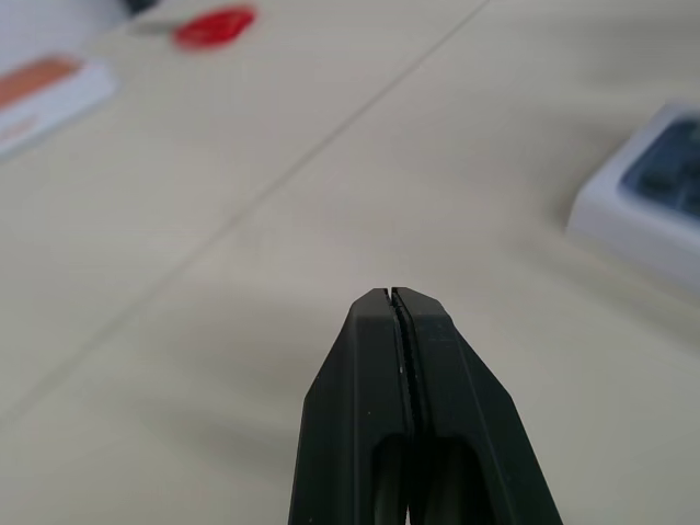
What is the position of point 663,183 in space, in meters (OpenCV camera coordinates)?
(0.139, -0.035, 0.190)

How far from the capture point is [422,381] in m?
0.064

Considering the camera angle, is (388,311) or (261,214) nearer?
(388,311)

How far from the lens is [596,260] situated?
20.2cm

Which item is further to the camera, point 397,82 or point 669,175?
point 397,82

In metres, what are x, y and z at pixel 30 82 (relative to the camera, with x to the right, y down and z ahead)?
(-0.262, -0.148, 0.349)

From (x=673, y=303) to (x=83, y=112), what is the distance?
1.407 feet

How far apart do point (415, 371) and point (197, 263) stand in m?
0.196

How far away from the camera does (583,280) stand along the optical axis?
19.6 cm

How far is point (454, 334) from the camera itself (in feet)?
0.236

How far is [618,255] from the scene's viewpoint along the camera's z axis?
0.197 metres

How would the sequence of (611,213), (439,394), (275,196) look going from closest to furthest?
(439,394), (611,213), (275,196)

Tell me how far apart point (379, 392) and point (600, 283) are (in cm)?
17.2

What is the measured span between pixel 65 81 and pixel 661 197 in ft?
1.372

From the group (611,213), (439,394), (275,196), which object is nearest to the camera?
(439,394)

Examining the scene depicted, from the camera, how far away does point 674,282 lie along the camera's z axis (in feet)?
0.603

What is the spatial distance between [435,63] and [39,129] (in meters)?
0.318

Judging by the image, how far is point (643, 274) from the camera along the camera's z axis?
7.59 inches

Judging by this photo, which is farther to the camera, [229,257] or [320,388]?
[229,257]

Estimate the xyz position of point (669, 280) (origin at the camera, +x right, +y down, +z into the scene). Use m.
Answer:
(0.138, 0.008, 0.185)

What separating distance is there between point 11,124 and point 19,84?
0.050m

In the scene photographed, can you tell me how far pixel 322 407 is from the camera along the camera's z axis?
64mm

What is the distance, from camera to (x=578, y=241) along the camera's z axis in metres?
0.209
